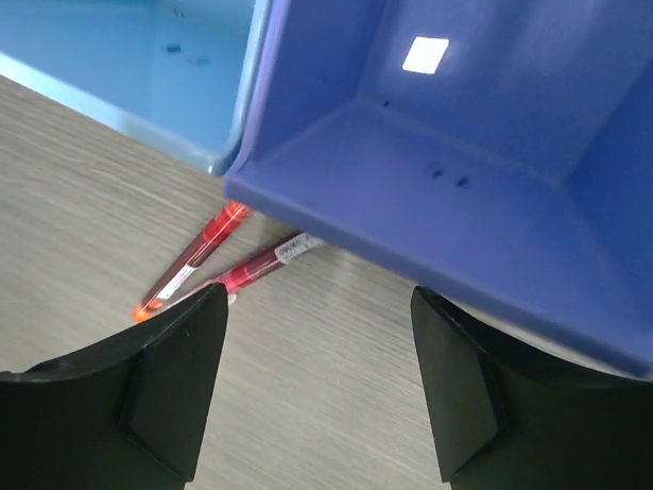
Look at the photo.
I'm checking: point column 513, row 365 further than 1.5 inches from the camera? Yep.
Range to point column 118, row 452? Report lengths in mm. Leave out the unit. 73
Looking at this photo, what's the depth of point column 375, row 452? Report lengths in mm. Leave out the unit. 206
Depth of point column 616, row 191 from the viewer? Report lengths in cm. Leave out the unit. 9.5
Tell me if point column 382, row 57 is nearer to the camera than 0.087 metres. Nope.
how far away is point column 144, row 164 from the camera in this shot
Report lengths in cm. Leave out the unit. 17.3
